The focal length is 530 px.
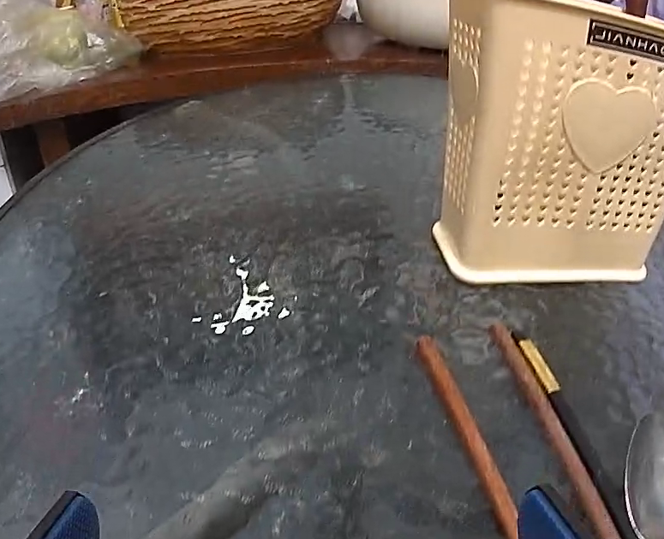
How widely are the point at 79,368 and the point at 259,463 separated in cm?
10.3

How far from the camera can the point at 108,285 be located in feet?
0.913

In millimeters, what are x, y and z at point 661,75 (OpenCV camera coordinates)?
(161, -101, 211)

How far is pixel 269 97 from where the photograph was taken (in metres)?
0.567

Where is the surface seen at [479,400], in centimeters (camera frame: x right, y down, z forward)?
(6.4, 5.5, 21.4)

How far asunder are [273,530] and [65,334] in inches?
6.07

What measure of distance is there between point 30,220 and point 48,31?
52.1 centimetres

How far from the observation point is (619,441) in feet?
0.635

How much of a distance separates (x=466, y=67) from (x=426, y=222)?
4.69 inches

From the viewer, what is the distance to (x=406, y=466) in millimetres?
187

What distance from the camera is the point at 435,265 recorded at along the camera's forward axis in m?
0.296

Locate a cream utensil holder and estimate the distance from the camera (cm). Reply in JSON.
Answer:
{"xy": [568, 142], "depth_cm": 23.4}

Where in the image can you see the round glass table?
[183, 278]

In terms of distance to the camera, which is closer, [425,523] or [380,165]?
[425,523]

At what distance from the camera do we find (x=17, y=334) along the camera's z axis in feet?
0.798

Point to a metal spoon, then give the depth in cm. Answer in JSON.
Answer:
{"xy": [663, 494], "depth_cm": 15.4}

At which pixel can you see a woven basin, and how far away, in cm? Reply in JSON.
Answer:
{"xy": [230, 0], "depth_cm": 66.5}

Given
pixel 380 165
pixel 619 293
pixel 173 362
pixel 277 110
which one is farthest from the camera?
pixel 277 110

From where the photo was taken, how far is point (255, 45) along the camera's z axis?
738 mm

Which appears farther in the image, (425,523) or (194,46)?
(194,46)

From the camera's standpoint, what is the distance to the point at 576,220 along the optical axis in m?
0.263
